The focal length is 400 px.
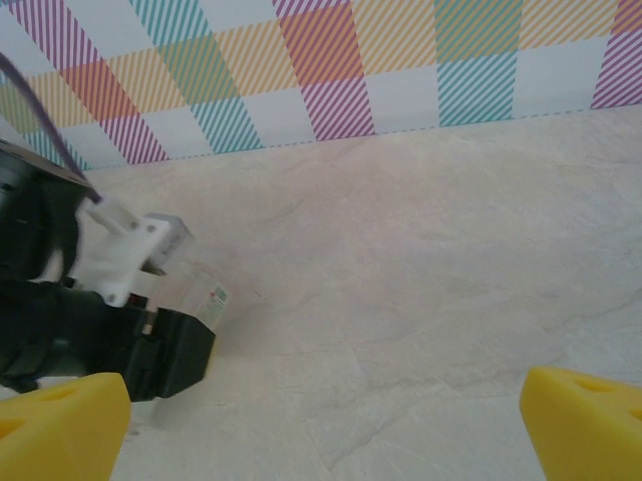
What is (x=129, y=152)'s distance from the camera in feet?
2.201

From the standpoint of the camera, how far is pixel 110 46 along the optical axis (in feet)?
1.717

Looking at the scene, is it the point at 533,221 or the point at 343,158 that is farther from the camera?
the point at 343,158

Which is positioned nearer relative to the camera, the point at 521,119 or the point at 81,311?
the point at 81,311

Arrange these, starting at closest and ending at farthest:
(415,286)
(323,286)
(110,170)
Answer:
(415,286) → (323,286) → (110,170)

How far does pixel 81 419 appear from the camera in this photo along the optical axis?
77 millimetres

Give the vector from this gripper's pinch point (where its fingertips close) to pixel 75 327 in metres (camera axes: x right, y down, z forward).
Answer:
(-0.146, 0.016, 0.142)

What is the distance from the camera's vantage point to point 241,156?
59.4cm

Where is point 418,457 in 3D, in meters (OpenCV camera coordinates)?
(0.074, 0.157, 0.284)

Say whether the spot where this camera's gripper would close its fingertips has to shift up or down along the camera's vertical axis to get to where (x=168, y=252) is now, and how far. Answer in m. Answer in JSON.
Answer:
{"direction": "up", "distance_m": 0.028}

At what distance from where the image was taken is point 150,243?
0.273m

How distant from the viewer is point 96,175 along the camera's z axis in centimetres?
68.0

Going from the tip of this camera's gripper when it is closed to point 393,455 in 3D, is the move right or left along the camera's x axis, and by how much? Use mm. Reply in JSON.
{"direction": "right", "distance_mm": 56}

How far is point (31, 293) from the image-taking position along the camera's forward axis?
0.709 feet

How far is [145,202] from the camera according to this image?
0.585 metres

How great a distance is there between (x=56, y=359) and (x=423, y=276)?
29.8 centimetres

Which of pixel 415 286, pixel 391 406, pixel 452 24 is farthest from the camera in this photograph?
pixel 452 24

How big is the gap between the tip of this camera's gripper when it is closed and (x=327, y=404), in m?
0.254

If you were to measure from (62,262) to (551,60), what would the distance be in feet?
1.680

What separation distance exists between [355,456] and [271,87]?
0.448 m

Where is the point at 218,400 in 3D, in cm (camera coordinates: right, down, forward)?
(-8.9, 14.3, 35.5)

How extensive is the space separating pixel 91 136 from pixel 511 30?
0.637 m

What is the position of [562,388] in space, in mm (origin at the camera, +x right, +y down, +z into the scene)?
(49, 29, 78)

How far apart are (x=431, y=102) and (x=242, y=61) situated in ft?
0.822

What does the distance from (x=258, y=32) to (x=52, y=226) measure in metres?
0.374

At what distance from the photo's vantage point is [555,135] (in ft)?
1.470
